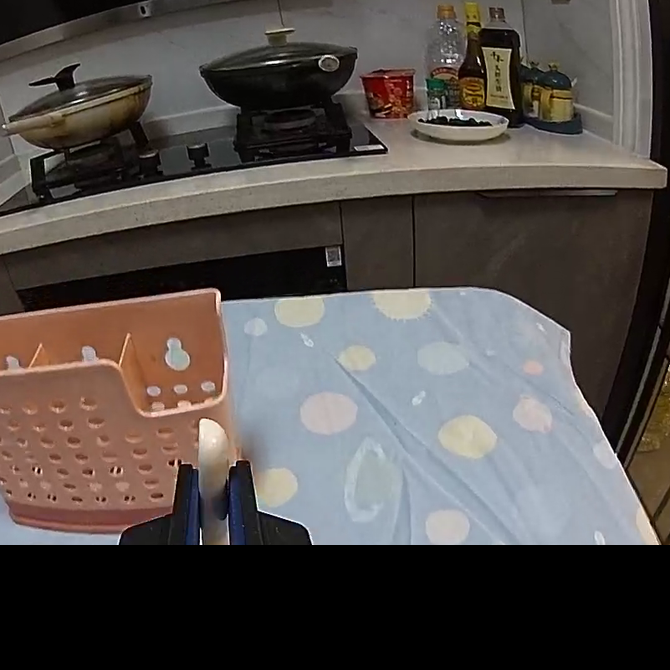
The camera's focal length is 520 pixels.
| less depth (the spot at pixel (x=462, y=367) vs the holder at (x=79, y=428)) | holder at (x=79, y=428) |
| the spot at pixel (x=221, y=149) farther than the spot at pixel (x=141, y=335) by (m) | 0.714 |
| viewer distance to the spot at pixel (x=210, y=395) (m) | 0.328 |
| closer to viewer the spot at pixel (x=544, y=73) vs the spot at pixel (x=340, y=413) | spot at pixel (x=340, y=413) |
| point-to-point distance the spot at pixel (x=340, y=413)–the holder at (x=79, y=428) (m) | 0.214 |
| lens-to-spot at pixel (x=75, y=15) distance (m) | 1.061 |
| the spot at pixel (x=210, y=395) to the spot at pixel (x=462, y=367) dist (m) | 0.240 |
